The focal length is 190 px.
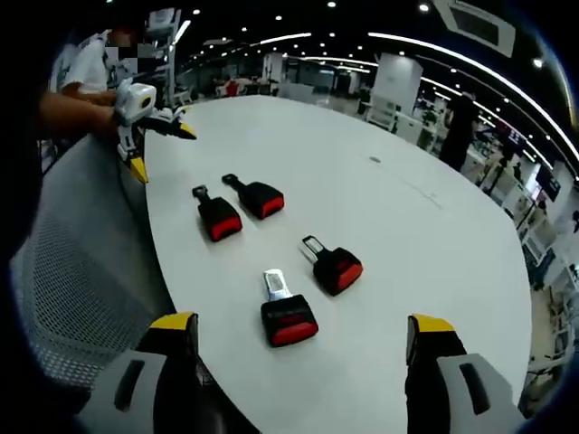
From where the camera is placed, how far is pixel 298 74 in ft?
13.764

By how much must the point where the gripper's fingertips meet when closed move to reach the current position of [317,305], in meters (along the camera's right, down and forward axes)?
(0.023, 0.034, 0.087)

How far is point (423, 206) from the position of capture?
40.2cm

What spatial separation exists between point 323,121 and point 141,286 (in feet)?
3.244

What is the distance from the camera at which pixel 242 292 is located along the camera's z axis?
0.213 meters

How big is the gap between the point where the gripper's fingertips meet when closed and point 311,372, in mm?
94

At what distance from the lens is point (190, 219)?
0.290 metres

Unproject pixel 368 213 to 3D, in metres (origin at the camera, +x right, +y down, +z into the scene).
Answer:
(0.140, -0.019, 0.349)

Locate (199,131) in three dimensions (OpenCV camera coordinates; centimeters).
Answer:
(-38.6, -37.3, 64.1)

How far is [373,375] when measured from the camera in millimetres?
148

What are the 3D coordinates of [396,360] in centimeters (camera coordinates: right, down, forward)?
(11.9, 16.0, 16.0)

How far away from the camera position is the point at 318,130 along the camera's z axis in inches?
28.84

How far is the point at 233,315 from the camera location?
7.52 inches

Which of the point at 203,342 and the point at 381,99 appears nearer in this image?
the point at 203,342

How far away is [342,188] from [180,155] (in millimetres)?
461

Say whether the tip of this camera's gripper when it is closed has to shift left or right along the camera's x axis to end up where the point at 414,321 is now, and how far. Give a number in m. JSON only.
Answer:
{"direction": "right", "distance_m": 0.064}

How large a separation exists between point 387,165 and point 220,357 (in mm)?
640

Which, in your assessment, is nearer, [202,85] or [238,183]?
[238,183]

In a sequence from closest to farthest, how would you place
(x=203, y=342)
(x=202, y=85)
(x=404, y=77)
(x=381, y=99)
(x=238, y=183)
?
(x=203, y=342), (x=238, y=183), (x=381, y=99), (x=404, y=77), (x=202, y=85)

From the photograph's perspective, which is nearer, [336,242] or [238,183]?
[336,242]

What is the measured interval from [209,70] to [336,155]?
5.791 metres

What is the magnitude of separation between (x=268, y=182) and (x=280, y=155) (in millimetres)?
147

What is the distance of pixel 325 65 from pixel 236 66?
251.3 centimetres

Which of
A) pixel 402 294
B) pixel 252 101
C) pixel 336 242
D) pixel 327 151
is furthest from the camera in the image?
pixel 252 101

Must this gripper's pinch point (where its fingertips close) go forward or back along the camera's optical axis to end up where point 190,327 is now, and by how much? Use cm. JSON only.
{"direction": "back", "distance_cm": 4.4}

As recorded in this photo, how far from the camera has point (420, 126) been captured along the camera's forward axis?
213.9cm

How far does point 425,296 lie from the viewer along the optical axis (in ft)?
0.737
